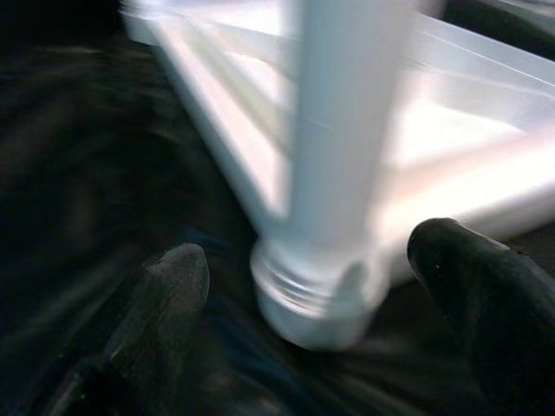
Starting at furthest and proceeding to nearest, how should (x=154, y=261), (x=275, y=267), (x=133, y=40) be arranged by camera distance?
1. (x=133, y=40)
2. (x=275, y=267)
3. (x=154, y=261)

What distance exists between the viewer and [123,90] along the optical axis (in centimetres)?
38.2

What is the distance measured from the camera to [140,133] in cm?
31.3

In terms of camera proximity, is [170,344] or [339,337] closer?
[170,344]

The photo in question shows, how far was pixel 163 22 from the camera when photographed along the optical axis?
0.441 meters

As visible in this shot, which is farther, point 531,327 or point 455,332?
point 455,332

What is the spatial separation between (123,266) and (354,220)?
0.146 m

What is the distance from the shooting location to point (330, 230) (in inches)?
4.85

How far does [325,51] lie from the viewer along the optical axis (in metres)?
0.088

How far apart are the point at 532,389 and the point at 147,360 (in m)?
0.069

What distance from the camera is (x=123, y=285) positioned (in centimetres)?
7.2

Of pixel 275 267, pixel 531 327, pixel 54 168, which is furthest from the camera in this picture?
pixel 54 168

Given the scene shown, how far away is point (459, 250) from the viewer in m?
0.081

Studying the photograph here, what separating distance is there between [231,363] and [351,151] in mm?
113

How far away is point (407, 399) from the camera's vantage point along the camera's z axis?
14.9cm

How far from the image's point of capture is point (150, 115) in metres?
0.337

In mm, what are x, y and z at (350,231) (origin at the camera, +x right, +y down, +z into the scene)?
(24, 9, 123)

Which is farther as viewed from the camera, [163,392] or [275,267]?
[275,267]

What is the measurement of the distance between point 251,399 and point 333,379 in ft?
0.120

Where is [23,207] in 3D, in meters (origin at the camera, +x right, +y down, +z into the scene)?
(-0.177, 0.000, 0.240)

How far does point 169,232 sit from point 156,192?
0.143ft

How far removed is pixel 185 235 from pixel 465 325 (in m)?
0.175

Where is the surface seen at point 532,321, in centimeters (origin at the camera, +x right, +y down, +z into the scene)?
(4.3, 2.0, 6.1)
